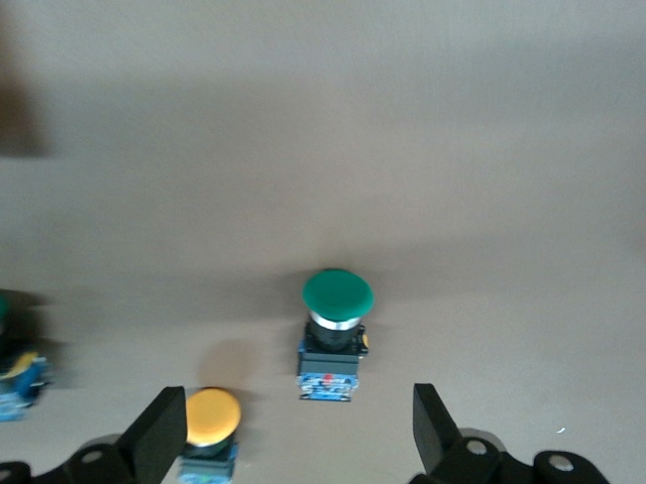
Quick sanity check: is the green cap at pixel (337, 294) closer than 10 cm to the end effector tips?
Yes.
Which way must you shift to be aligned with the yellow-capped button at pixel (214, 412): left or right?
Left.
In gripper-forward terms, how far away is the yellow-capped button at pixel (214, 412) from the tips?
8 cm.
